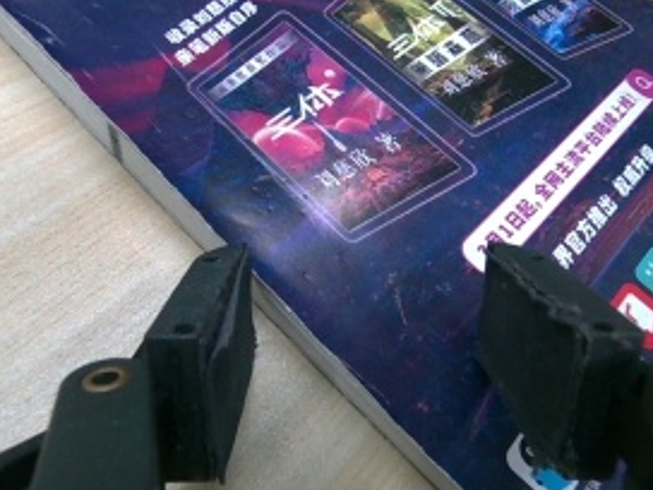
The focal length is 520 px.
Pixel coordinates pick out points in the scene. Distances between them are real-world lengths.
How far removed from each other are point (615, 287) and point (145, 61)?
12.4cm

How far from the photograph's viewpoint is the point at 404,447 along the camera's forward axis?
0.10 meters

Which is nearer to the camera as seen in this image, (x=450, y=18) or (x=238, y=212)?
(x=238, y=212)

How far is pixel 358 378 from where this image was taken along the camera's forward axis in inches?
3.90

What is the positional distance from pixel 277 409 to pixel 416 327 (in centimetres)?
3.2

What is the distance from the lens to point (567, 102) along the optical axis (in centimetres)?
14.8

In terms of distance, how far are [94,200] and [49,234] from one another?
12mm

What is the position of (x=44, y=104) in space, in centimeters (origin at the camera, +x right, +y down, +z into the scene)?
(-6.9, -3.4, 12.7)

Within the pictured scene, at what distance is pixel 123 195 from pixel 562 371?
97 millimetres

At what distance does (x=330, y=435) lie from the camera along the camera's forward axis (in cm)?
10.3

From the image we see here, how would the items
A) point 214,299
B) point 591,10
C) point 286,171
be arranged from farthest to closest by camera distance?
point 591,10
point 286,171
point 214,299

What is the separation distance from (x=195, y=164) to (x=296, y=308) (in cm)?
4.0

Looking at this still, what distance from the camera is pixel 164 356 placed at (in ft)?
0.21

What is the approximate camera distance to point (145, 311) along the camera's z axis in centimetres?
10.8

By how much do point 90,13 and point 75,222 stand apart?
2.18 inches

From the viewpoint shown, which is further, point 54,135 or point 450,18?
point 450,18

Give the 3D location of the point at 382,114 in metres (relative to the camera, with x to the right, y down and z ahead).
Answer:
(0.014, -0.033, 0.133)

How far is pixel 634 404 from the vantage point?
0.216ft

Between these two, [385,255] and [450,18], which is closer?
[385,255]

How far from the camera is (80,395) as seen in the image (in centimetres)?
6.0

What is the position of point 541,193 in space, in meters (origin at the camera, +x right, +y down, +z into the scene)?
(0.054, -0.013, 0.130)

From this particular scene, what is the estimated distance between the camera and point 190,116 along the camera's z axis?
12.1 centimetres

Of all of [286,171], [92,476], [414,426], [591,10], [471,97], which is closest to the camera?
[92,476]
